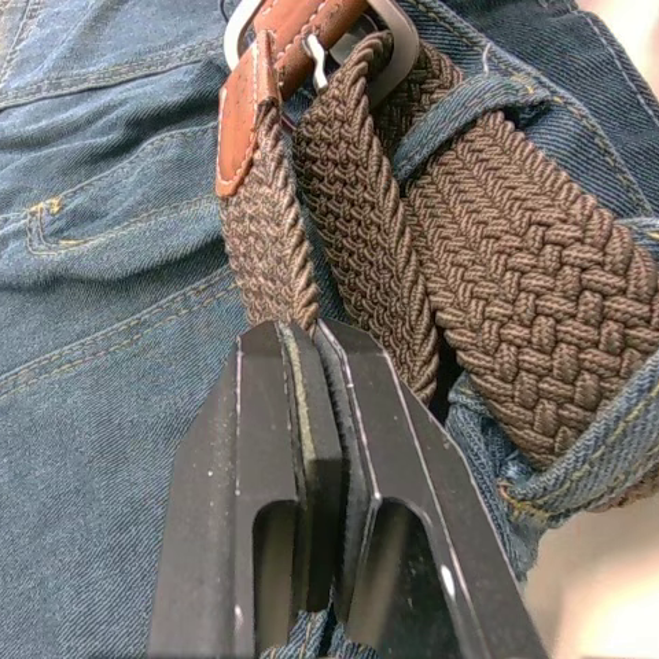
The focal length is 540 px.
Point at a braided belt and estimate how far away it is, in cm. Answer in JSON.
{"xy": [492, 253], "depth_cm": 10.1}
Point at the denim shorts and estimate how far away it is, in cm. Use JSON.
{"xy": [35, 315], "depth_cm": 22.0}
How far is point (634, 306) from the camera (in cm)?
8.3
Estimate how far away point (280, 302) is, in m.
0.104
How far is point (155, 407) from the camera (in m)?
0.182
